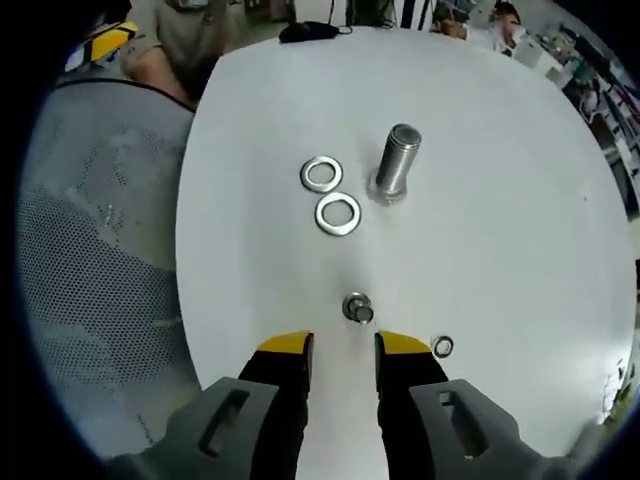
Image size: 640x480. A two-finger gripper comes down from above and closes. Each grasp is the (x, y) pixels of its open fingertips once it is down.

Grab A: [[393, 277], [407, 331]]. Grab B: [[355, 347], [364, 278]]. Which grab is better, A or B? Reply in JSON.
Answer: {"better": "B", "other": "misses"}

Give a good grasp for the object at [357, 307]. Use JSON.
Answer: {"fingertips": [[339, 313], [386, 311]]}

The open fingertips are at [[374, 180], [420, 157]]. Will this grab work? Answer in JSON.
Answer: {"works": true}

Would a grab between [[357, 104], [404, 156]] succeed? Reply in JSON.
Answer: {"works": false, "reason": "finger_hits_object"}

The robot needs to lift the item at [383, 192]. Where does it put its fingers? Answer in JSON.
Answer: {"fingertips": [[355, 183], [429, 151]]}

